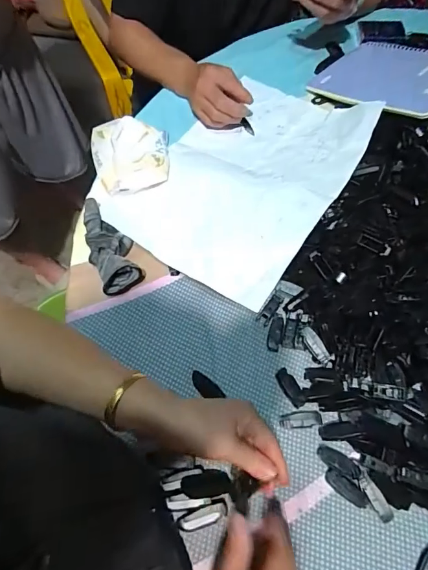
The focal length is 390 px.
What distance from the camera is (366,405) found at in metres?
0.47

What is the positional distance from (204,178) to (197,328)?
0.24 m

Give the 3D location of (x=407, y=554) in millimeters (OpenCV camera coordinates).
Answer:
(205, 283, 427)

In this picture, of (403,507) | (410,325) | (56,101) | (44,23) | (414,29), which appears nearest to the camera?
(403,507)

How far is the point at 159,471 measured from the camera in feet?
1.52

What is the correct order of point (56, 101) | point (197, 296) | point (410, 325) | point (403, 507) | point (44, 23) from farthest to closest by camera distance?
point (44, 23), point (56, 101), point (197, 296), point (410, 325), point (403, 507)

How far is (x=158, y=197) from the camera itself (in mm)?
623

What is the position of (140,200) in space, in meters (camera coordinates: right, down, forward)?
(-0.117, -0.135, 0.628)

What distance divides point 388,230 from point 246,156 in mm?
257

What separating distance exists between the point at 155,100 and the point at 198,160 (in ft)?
0.72

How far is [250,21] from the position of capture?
102.9cm

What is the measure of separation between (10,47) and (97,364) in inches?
27.54

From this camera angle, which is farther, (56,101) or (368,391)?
(56,101)

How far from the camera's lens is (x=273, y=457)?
0.37 metres

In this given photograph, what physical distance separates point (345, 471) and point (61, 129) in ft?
3.19

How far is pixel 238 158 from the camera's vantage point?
64.0 cm

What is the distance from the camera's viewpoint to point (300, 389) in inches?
19.42

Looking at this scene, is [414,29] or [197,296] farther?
[414,29]

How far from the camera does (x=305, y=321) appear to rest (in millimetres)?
529

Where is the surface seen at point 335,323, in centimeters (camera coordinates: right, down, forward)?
(15.7, 4.9, 51.0)

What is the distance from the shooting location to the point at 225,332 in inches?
21.32

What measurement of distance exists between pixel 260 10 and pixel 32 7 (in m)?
1.90
